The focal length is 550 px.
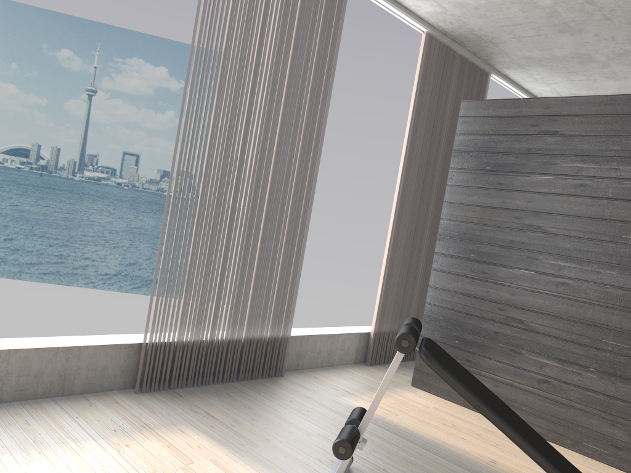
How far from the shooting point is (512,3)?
369 cm

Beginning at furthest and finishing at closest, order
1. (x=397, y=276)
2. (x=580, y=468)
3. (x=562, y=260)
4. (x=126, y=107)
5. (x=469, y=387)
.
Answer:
1. (x=126, y=107)
2. (x=397, y=276)
3. (x=562, y=260)
4. (x=580, y=468)
5. (x=469, y=387)

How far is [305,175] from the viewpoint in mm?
3658

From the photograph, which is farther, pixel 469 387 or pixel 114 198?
pixel 114 198

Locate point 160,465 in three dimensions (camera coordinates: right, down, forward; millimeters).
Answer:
(-638, 942, 2249)

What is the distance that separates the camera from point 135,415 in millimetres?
2702

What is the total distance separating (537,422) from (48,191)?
31256 millimetres

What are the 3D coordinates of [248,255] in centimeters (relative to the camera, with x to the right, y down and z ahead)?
(-42, 12, 340)

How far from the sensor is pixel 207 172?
310cm

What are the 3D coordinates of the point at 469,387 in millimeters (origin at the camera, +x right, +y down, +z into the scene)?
(577, 563, 2044)

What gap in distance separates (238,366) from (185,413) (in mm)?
721

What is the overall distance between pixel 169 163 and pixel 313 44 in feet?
96.3

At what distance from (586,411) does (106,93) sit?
3149 cm

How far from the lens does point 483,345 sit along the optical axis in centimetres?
371

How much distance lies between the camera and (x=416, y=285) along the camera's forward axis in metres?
4.76

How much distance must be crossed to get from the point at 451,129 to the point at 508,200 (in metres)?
1.32

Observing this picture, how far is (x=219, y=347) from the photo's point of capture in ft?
11.0

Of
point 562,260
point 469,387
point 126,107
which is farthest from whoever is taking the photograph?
point 126,107

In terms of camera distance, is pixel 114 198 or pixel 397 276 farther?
pixel 114 198

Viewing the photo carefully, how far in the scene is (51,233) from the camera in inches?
1189

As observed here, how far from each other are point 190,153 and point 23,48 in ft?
104

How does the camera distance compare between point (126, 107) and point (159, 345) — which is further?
point (126, 107)

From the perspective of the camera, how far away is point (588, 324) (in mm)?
3263
